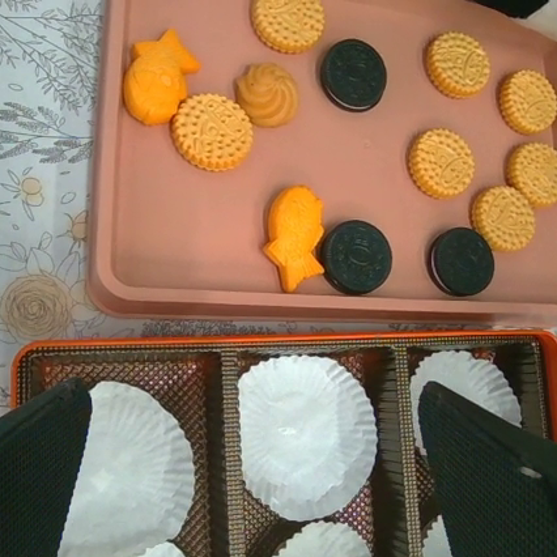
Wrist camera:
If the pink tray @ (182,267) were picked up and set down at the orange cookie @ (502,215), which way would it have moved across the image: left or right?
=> Right.
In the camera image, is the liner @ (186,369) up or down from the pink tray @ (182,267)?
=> Down.
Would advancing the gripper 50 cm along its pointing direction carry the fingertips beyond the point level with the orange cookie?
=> Yes.
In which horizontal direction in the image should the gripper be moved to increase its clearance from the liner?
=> Right.
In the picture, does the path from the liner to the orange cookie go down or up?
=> Up.
